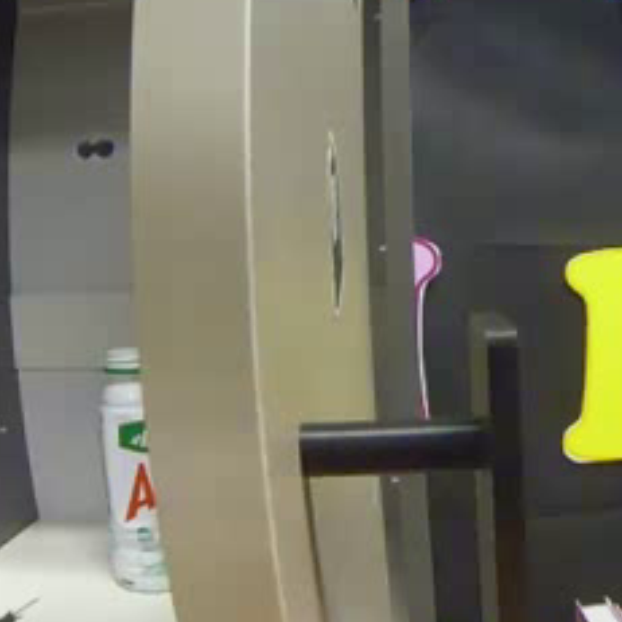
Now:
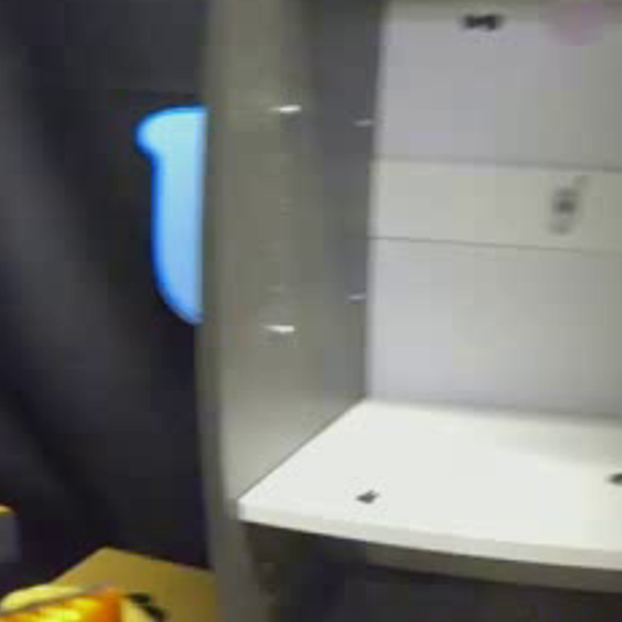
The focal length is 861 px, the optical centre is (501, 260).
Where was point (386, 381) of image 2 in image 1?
[47, 506]
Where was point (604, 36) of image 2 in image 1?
hidden
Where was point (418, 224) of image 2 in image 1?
[52, 355]
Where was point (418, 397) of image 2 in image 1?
[71, 520]
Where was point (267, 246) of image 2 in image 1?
out of view
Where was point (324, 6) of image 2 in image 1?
out of view
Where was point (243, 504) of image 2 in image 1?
out of view
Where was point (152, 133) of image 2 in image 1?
out of view
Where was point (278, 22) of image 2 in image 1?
out of view
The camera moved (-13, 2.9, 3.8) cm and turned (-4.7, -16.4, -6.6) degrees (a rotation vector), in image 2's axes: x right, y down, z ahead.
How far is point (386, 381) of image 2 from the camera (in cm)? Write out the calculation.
Match in image 1: (47, 506)
Lens distortion: too large to triangulate
Estimated depth ≈ 73.5 cm
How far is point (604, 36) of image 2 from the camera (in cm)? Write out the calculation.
Match in image 1: hidden, so can't triangulate
Estimated depth ≈ 72.2 cm
